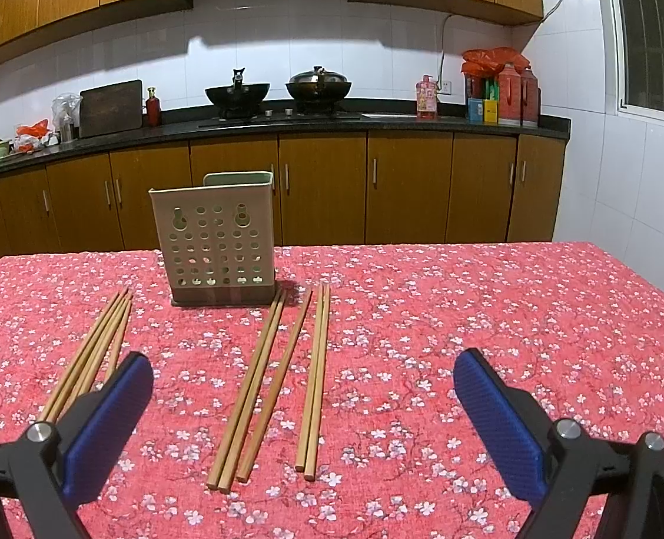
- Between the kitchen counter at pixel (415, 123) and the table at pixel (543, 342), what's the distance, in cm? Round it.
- The kitchen counter at pixel (415, 123) and the table at pixel (543, 342) sit about 134 centimetres from each other.
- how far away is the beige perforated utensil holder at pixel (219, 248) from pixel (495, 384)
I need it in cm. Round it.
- Between pixel (495, 384) and the beige perforated utensil holder at pixel (219, 248), the distance is 34 centimetres.
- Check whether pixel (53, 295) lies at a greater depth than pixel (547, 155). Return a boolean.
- false
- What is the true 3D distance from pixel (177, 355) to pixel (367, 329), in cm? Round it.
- Measured point to point, pixel (177, 355) and pixel (367, 329) are 19 centimetres apart.
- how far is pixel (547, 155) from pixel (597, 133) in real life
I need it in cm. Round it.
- The distance separating pixel (597, 133) and pixel (547, 155) is roughly 32 centimetres.
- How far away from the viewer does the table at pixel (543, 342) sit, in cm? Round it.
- The distance between the camera and the table at pixel (543, 342) comes out to 34 centimetres.
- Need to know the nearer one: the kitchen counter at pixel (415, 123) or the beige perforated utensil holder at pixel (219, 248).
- Checking the kitchen counter at pixel (415, 123) against the beige perforated utensil holder at pixel (219, 248), the one with less depth is the beige perforated utensil holder.
